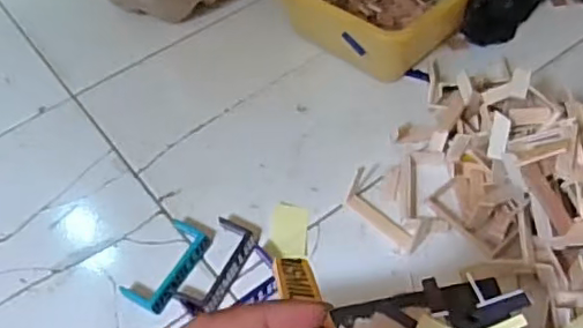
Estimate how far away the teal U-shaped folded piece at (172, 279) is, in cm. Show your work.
Edges: (198, 225), (137, 306)
True size ≈ 11.8 cm
Size in the image = √((198 − 137)² + (306 − 225)²) = 101 px
Focal length ≈ 660 px
Distance = focal length × true size ÷ size in the image = 660 × 11.8 ÷ 101 = 77.1 cm
